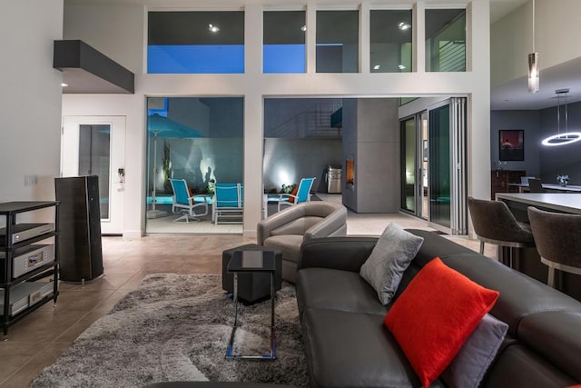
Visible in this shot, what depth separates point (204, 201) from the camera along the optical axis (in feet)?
21.8

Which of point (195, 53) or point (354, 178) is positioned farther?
point (354, 178)

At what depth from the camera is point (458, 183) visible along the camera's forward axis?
5.87 meters

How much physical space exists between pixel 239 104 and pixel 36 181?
10.9ft

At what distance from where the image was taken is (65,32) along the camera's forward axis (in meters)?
5.90

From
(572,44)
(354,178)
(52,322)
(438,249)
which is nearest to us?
(438,249)

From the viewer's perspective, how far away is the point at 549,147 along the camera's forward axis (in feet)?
29.1

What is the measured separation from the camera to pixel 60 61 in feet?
13.5

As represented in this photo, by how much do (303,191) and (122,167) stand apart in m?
3.61

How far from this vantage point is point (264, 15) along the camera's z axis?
19.4 ft

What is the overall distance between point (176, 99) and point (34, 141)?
2.73 m

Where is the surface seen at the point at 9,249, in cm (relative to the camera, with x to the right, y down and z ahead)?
(-202, 40, 239)

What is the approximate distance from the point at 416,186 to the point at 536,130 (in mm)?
4264

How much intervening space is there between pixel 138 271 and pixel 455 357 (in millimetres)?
3689

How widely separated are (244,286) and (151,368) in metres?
1.02

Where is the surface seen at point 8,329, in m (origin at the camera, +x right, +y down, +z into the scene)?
(-2.10, 1.01, 2.48)

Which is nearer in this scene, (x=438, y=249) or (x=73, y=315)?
(x=438, y=249)

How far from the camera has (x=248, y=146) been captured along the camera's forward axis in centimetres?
582

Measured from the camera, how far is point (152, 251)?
495cm

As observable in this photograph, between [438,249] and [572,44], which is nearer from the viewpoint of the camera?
[438,249]

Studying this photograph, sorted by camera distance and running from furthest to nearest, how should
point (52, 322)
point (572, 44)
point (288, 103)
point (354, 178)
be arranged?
point (288, 103)
point (354, 178)
point (572, 44)
point (52, 322)

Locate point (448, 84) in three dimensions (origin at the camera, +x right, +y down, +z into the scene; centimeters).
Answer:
(273, -189, 577)

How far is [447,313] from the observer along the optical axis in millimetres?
1229
